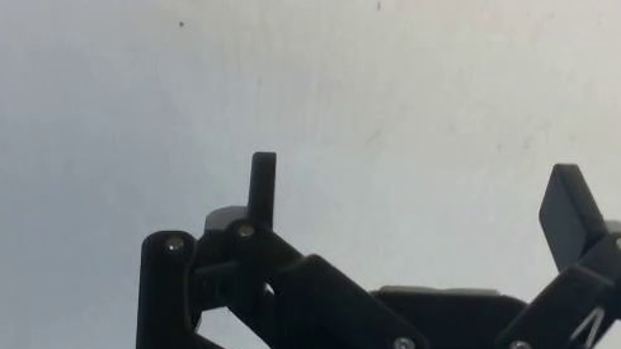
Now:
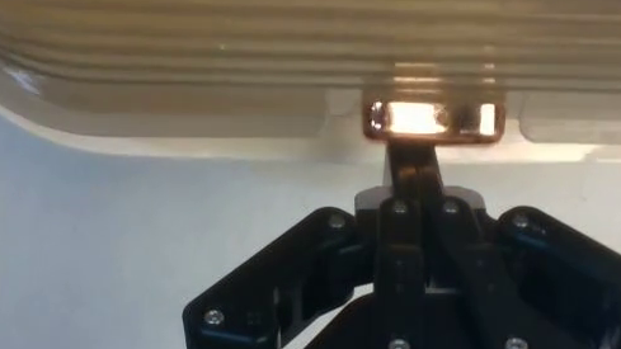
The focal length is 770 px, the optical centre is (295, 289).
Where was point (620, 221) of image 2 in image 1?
out of view
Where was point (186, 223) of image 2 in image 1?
out of view
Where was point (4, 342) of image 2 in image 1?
[3, 63]
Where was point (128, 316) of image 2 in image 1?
[120, 27]
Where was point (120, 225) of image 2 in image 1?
out of view
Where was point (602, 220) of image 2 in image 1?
out of view
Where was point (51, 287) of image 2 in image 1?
out of view
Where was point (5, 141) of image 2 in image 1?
out of view
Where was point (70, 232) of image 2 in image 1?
out of view
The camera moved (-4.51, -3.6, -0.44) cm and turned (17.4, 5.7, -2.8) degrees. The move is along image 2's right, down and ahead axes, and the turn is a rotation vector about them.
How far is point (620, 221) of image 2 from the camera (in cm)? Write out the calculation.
In image 1: out of view, so can't triangulate
Depth ≈ 48.0 cm
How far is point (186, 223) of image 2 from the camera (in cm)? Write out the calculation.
In image 1: out of view, so can't triangulate
Depth ≈ 47.9 cm
